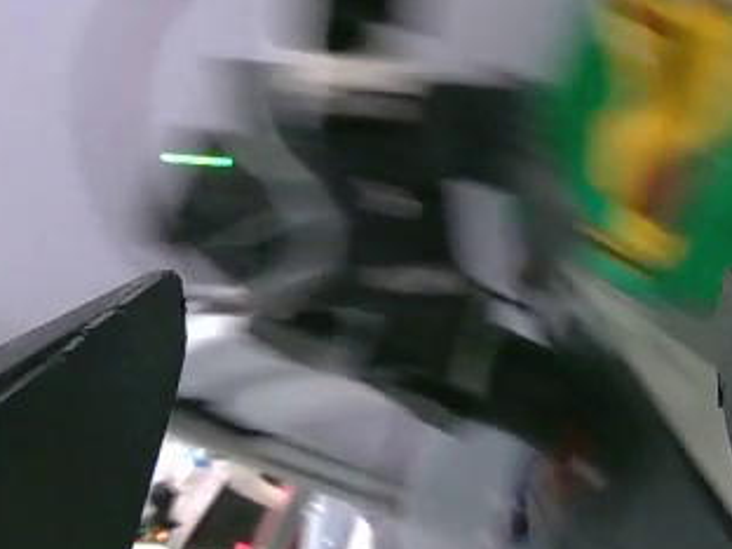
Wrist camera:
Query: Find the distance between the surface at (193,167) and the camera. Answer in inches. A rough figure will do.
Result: Its depth is about 18 in.
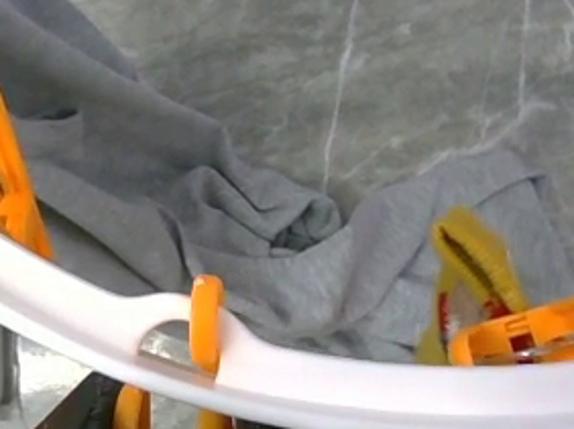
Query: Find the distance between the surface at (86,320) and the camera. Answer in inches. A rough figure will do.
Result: Its depth is about 4 in.
